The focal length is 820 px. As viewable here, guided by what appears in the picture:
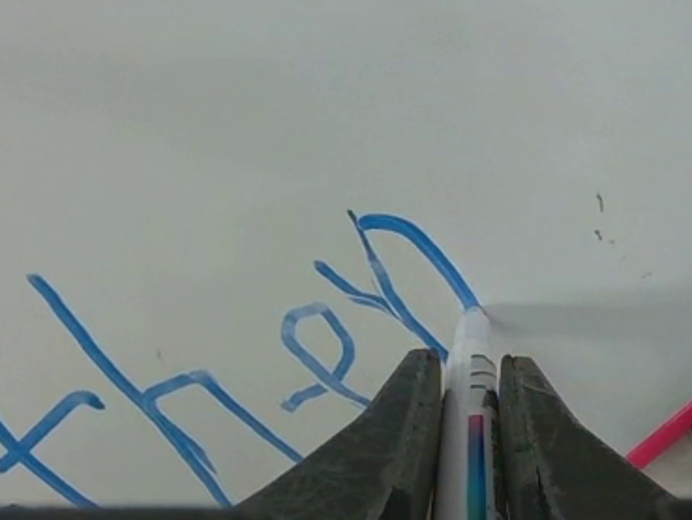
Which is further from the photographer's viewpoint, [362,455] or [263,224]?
[263,224]

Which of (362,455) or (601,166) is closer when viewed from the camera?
(362,455)

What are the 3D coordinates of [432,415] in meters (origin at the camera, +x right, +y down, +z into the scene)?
(0.012, 0.021, 0.112)

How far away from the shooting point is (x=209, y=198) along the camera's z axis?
0.579 feet

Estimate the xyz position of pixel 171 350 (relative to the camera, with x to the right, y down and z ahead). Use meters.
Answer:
(-0.038, 0.020, 0.192)

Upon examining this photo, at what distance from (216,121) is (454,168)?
49 millimetres

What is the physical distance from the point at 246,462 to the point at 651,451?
4.01 inches

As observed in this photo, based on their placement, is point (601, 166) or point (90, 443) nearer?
point (601, 166)

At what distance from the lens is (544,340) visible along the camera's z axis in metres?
0.187

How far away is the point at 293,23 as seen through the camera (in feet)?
0.530

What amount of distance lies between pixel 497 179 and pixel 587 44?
33 millimetres

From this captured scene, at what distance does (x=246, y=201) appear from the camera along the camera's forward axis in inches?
6.94

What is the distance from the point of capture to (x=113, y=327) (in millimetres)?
190

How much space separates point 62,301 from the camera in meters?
0.188

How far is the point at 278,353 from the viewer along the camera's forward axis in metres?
0.191

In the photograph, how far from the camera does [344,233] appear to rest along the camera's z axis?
178 millimetres

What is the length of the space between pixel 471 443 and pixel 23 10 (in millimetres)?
117

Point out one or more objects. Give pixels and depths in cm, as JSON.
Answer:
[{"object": "white marker", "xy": [473, 464], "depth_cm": 10.7}, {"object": "board", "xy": [259, 32], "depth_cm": 16.3}]
